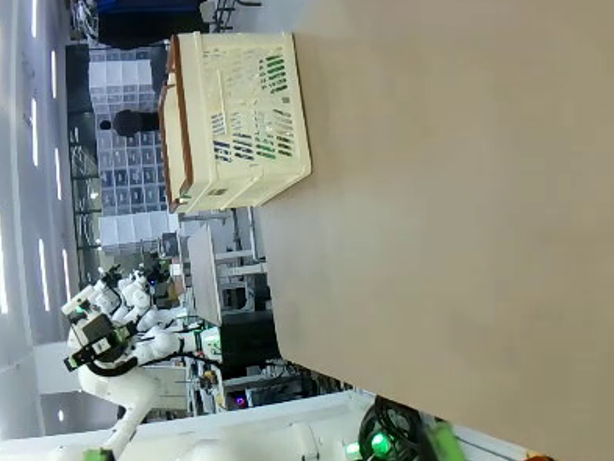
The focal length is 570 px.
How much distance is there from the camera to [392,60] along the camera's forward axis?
0.626m

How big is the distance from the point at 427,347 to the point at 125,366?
72.1cm

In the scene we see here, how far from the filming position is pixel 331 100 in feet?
2.643

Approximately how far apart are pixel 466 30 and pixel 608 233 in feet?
0.759

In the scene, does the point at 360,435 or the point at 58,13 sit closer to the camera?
the point at 360,435

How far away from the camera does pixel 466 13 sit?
0.482 m

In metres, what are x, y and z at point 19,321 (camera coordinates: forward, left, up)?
(4.419, 2.485, -0.768)

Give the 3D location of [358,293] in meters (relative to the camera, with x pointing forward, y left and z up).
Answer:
(0.794, -0.073, -0.088)

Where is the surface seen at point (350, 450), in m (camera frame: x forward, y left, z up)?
(1.009, -0.087, -0.413)

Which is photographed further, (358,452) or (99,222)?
(99,222)

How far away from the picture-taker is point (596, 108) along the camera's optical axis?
355 mm

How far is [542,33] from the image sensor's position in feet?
1.286

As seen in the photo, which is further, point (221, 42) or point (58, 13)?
point (58, 13)

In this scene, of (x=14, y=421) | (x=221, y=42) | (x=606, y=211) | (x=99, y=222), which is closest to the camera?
(x=606, y=211)

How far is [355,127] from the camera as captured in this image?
74.8cm

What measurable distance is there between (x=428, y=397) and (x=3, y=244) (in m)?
4.524

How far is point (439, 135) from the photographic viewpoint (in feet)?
1.821

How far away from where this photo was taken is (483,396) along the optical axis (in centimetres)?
52.0

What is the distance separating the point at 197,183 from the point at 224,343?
2091mm

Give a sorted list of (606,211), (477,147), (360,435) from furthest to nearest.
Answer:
(360,435) > (477,147) > (606,211)

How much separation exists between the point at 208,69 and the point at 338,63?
229 mm

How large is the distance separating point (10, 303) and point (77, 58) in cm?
274.2

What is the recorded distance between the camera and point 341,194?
32.13 inches
